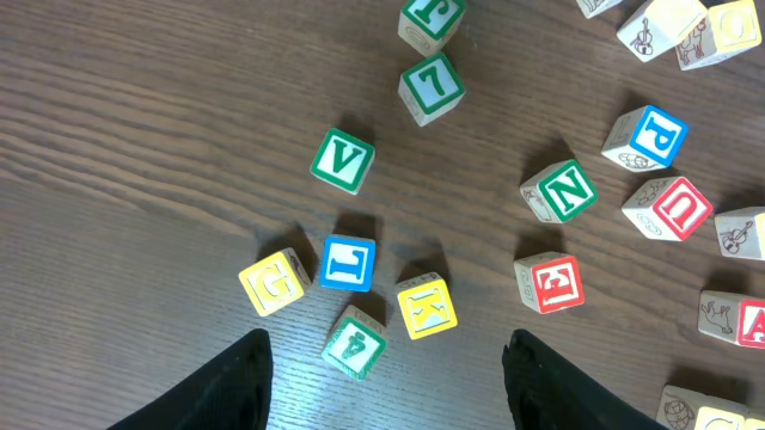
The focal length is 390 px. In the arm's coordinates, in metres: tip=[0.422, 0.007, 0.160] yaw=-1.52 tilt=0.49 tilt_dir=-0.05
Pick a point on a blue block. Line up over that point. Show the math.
Blue block: pixel (349, 251)
Where the gripper would land: (371, 280)
Error right in the picture ≈ -0.013 m
Error up in the picture ≈ 0.017 m
Picture right, in the arm's axes = (cos(yaw), sin(yaw)) = (cos(-1.52), sin(-1.52)) = (0.051, -0.999)
Picture up, in the arm's axes = (-sin(yaw), cos(yaw)) = (0.999, 0.051)
Move = error right × picture right + error up × picture up = -0.013 × (0.051, -0.999) + 0.017 × (0.999, 0.051) = (0.016, 0.014) m
Goal = tip + move = (0.422, 0.007) + (0.016, 0.014) = (0.438, 0.021) m
Length of the move = √(0.016² + 0.014²) = 0.021 m
Lined up before moving (within 0.02 m)? 0.021 ≥ 0.02, so no
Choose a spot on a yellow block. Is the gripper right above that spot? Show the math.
Yellow block: pixel (269, 276)
Where the gripper would land: (371, 280)
Error right in the picture ≈ -0.060 m
Error up in the picture ≈ 0.002 m
Picture right, in the arm's axes = (cos(yaw), sin(yaw)) = (cos(-1.52), sin(-1.52)) = (0.051, -0.999)
Picture up, in the arm's axes = (-sin(yaw), cos(yaw)) = (0.999, 0.051)
Move = error right × picture right + error up × picture up = -0.060 × (0.051, -0.999) + 0.002 × (0.999, 0.051) = (-0.001, 0.060) m
Goal = tip + move = (0.422, 0.007) + (-0.001, 0.060) = (0.421, 0.067) m
Length of the move = √((-0.001)² + 0.060²) = 0.060 m
Lined up (within 0.02 m)? 0.060 ≥ 0.02, so no
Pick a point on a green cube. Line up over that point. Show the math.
Green cube: pixel (343, 160)
Where the gripper would land: (371, 280)
Error right in the picture ≈ -0.017 m
Error up in the picture ≈ 0.071 m
Picture right, in the arm's axes = (cos(yaw), sin(yaw)) = (cos(-1.52), sin(-1.52)) = (0.051, -0.999)
Picture up, in the arm's axes = (-sin(yaw), cos(yaw)) = (0.999, 0.051)
Move = error right × picture right + error up × picture up = -0.017 × (0.051, -0.999) + 0.071 × (0.999, 0.051) = (0.070, 0.021) m
Goal = tip + move = (0.422, 0.007) + (0.070, 0.021) = (0.492, 0.028) m
Length of the move = √(0.070² + 0.021²) = 0.073 m
Lined up before moving (within 0.02 m)? 0.073 ≥ 0.02, so no
